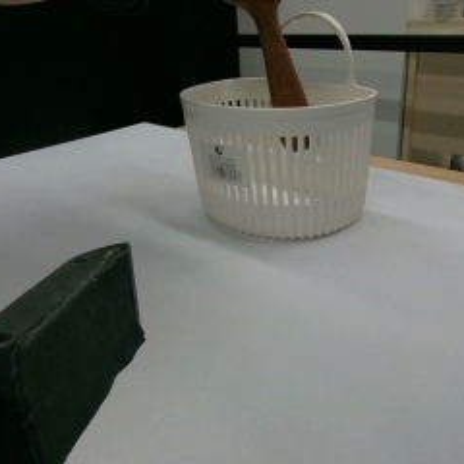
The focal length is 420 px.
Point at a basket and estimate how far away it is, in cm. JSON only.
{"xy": [279, 157], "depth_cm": 29.0}
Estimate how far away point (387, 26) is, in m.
1.368
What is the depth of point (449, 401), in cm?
19.0
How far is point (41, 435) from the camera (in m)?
0.062
